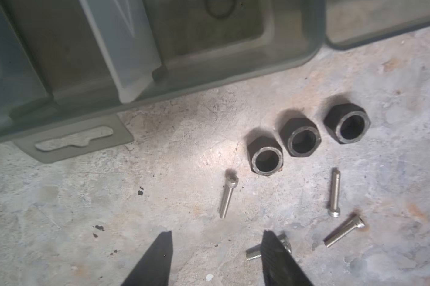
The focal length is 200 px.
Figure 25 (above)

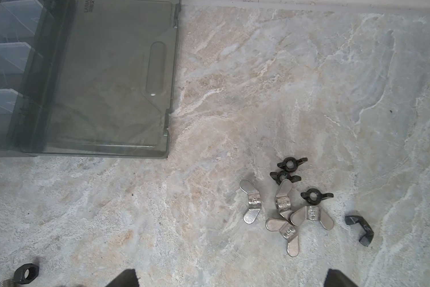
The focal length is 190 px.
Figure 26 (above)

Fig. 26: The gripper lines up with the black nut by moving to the left.
